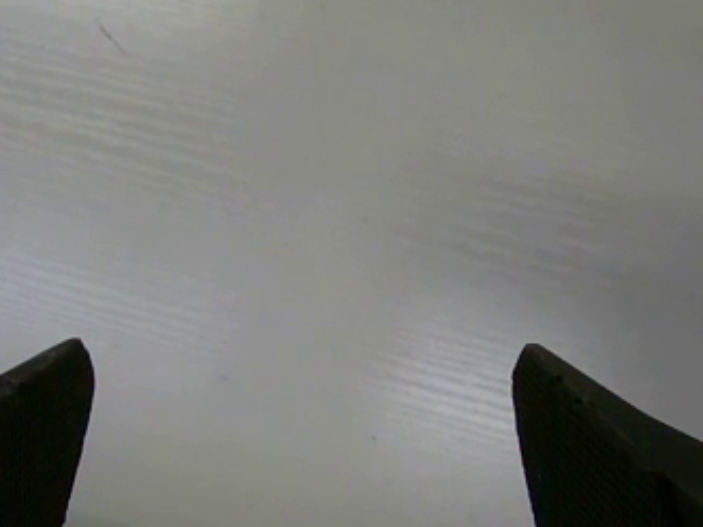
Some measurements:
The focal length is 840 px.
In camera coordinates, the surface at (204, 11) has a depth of 302 millimetres.
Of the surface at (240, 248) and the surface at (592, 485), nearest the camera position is the surface at (592, 485).
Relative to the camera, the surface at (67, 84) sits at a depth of 312 millimetres.
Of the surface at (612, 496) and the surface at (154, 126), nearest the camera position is the surface at (612, 496).
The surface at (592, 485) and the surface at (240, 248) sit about 237 millimetres from each other.
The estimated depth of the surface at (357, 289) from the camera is 329 millimetres.
